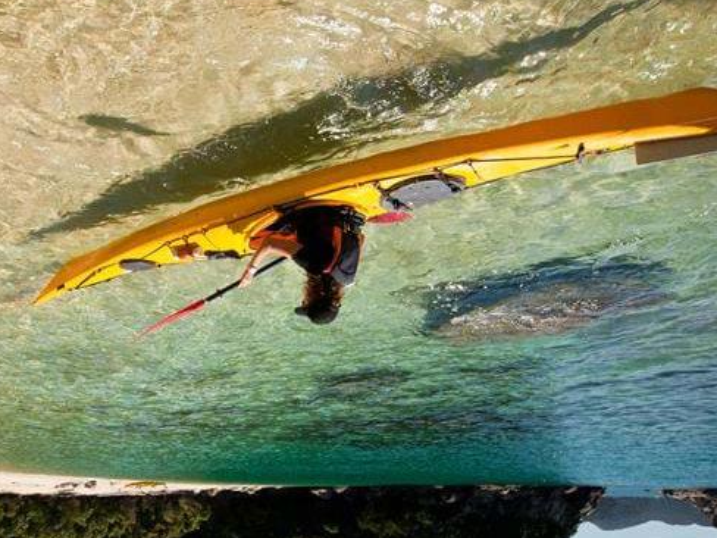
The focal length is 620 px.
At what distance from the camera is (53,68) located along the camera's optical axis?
107 inches

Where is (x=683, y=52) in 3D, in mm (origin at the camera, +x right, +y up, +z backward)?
(1494, 1032, -3392)

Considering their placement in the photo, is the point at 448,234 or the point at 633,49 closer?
the point at 633,49

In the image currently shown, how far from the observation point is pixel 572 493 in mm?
17891

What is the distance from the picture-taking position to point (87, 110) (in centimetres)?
299

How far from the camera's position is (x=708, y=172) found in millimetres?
4450

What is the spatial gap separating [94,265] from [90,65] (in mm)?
1402

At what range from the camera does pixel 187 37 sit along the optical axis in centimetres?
273

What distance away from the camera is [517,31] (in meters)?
3.08

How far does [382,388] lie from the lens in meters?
7.63

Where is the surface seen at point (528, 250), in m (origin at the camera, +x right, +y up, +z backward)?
(1.22, 0.14, -5.09)

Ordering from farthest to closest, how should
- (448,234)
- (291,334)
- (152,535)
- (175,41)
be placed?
(152,535)
(291,334)
(448,234)
(175,41)

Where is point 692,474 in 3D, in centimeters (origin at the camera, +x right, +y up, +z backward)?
(655, -418, -1442)

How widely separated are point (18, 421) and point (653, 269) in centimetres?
699

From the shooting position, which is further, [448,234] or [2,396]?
[2,396]

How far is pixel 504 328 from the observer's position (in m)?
6.38

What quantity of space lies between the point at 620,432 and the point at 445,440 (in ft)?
8.11

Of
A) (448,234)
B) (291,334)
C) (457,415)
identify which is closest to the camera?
(448,234)

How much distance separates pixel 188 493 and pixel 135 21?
51.0ft

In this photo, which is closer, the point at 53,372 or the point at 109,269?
the point at 109,269

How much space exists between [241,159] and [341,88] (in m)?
0.74

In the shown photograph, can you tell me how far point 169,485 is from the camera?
14989mm

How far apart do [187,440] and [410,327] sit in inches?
180
